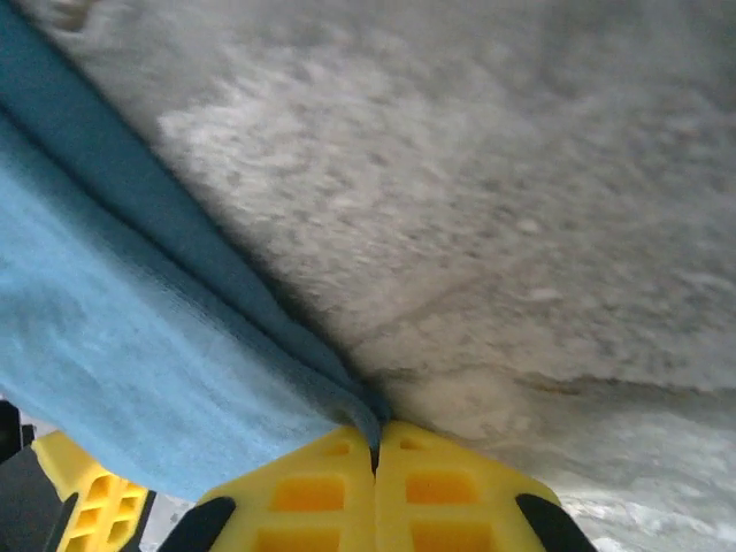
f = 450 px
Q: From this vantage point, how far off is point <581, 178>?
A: 4.0 cm
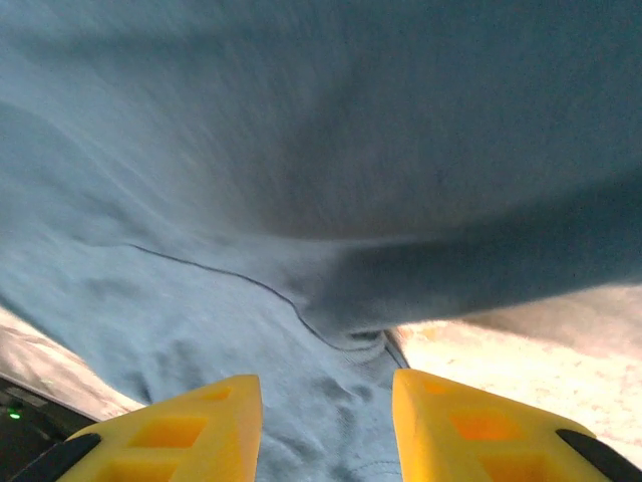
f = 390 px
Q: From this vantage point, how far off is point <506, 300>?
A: 9.0 cm
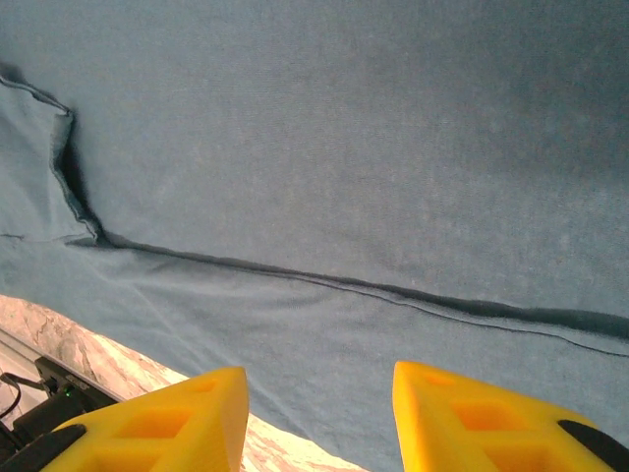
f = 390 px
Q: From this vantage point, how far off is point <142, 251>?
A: 27.4 cm
